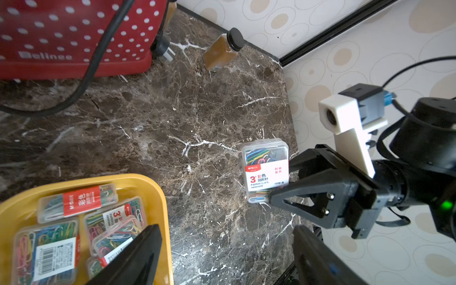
(1) State the distance between the gripper fingertips and the yellow tray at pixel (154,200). (Unit: cm) Answer in a sentence.
Solution: The yellow tray is located 19cm from the end effector's fingertips.
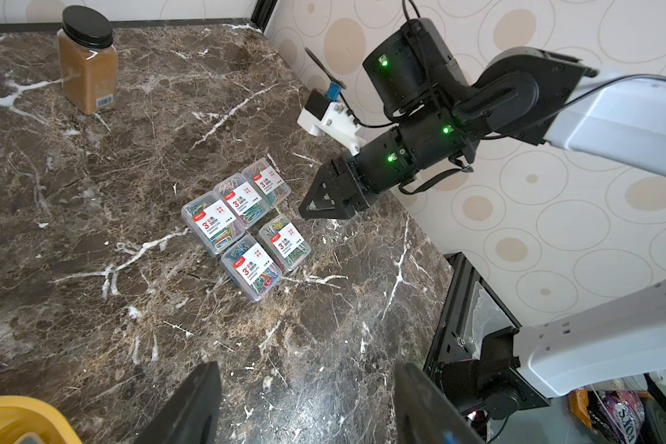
(2) State the distance between the gripper fingertips and the marble. (Unit: cm) Tell me briefly.
Solution: The marble is located 29cm from the end effector's fingertips.
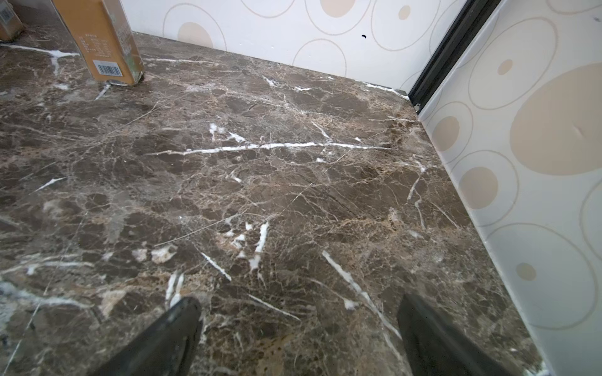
(3) State the distance between the gripper fingertips and the storage box at pixel (95,20). (Unit: cm) Answer in a sentence.
Solution: The storage box at pixel (95,20) is located 29cm from the end effector's fingertips.
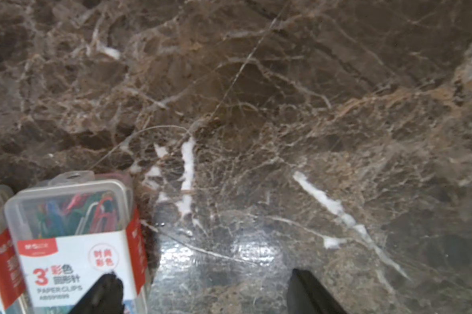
(4) State the distance between the gripper fingertips and the storage box at pixel (72,218). (Unit: cm) Answer in a sentence.
Solution: The storage box at pixel (72,218) is located 6cm from the end effector's fingertips.
